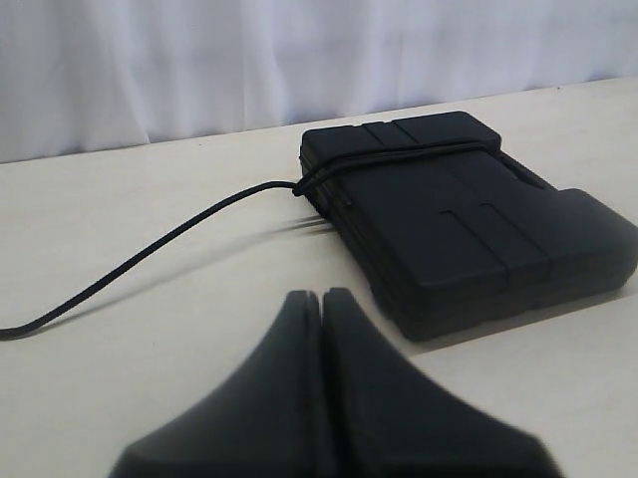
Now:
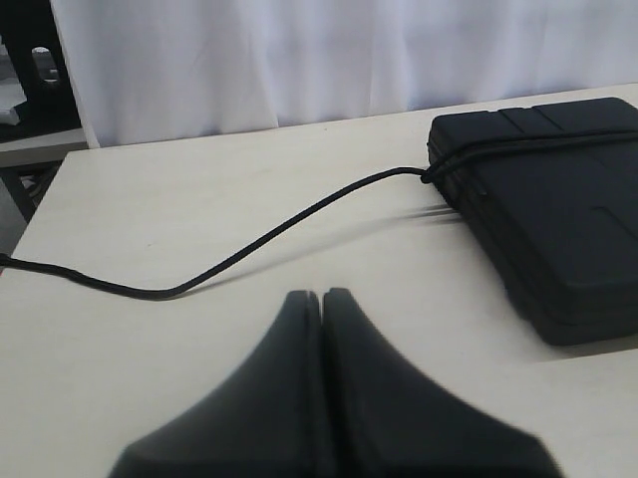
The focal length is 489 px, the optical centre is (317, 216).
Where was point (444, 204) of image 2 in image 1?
[316, 215]
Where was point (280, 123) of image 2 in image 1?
[151, 140]
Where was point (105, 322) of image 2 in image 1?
out of view
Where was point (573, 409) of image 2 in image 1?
hidden
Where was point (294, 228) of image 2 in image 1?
[166, 248]
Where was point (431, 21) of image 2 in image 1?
[298, 39]
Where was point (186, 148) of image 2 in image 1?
[44, 169]
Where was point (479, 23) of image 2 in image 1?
[343, 42]
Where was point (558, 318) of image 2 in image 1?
[415, 316]
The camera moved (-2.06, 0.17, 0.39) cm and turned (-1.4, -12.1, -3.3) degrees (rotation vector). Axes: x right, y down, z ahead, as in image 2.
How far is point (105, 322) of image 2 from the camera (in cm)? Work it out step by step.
Same point in image 1: out of view, so can't triangulate
Depth by eye ≈ 38.9 cm
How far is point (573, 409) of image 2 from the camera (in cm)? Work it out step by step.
Same point in image 1: hidden, so can't triangulate
Depth by eye ≈ 30.4 cm
